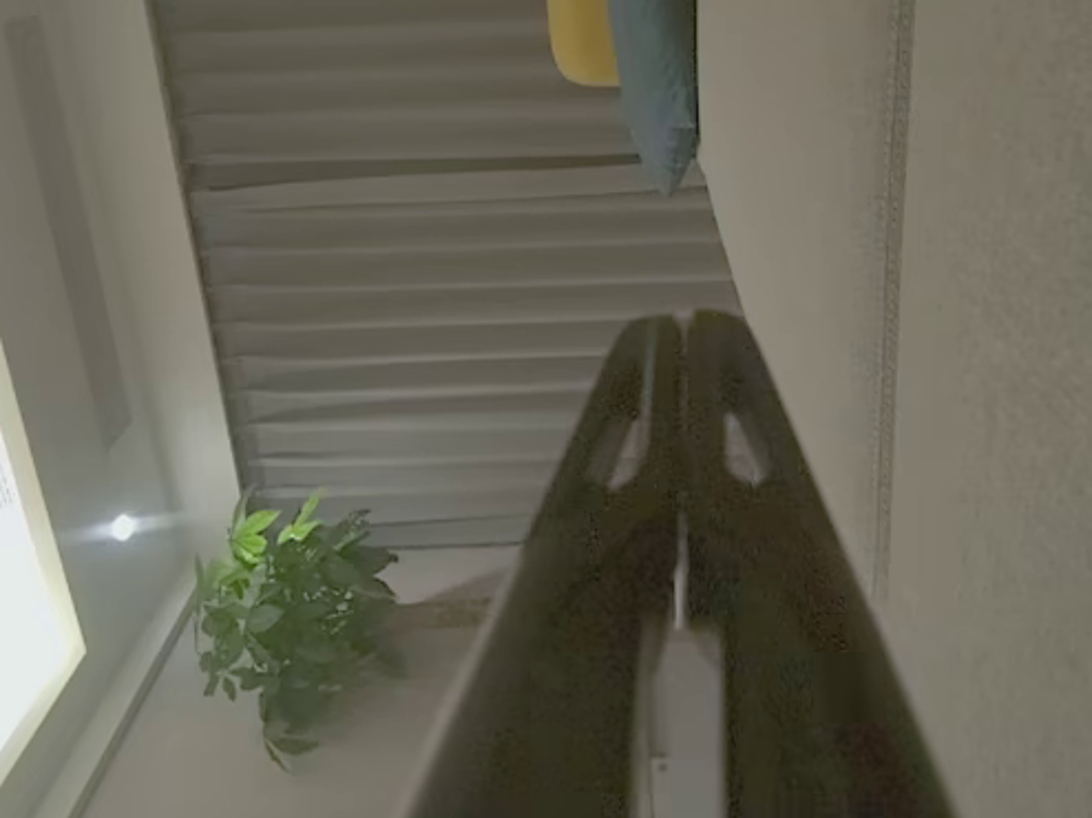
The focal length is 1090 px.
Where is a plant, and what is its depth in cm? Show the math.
Location: (292, 602)
Opposite edges: (206, 688), (368, 544)
Apparent span = √((368 − 206)² + (688 − 544)²) = 217 px
Actual span ≈ 69.8 cm
Depth = focal length × actual span ÷ apparent span = 1090 × 69.8 ÷ 217 = 350.6 cm
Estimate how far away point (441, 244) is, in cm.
408.7
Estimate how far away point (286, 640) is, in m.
3.620
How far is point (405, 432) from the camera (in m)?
4.339
